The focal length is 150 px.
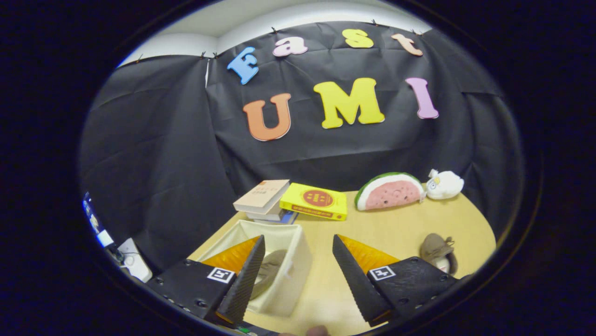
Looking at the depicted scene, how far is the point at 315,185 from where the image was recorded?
883mm

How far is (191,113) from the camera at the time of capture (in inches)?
28.82

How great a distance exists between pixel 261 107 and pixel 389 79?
2.529 ft

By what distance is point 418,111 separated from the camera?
0.579m

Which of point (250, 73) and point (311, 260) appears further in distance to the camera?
point (250, 73)

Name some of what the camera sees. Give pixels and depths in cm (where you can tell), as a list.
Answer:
- white plush toy (444,184)
- yellow book (316,200): 56.6 cm
- watermelon-slice cushion (390,191): 49.4 cm
- storage box (298,261): 25.0 cm

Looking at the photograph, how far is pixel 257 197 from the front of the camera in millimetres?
570

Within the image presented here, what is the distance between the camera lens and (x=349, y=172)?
2.652 feet

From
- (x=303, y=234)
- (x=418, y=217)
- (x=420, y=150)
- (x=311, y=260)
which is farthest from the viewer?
(x=420, y=150)

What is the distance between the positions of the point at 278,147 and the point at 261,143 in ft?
0.376

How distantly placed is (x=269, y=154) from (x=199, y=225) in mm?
731

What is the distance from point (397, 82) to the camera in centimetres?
55.7

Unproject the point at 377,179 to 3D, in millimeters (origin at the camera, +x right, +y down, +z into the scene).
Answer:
(294, 43, 532)

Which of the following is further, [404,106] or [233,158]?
[233,158]

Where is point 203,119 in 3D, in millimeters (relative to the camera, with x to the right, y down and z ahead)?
(-692, -408, 816)

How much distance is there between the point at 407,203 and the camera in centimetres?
49.2

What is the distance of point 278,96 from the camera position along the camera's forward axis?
0.766 m

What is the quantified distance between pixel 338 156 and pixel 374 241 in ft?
1.766
